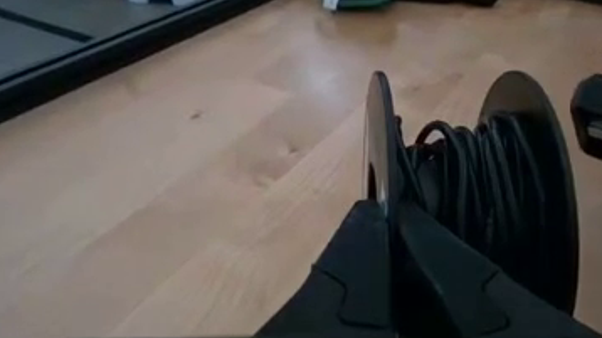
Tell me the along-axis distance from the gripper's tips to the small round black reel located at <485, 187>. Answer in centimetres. 2.0 centimeters
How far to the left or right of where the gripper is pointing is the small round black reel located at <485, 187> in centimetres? right by 2.3 centimeters
